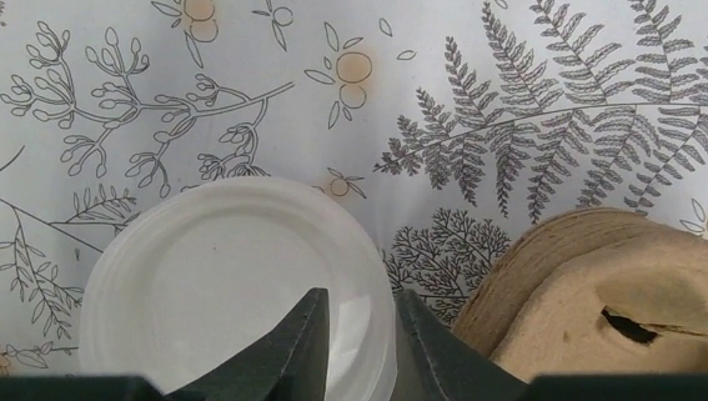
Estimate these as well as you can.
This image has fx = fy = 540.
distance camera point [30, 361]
It's 20.6 cm away.

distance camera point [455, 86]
It's 19.7 cm away.

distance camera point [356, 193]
It's 20.1 cm away.

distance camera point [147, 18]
It's 19.3 cm away.

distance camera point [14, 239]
It's 20.0 cm away.

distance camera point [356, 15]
It's 19.4 cm away.

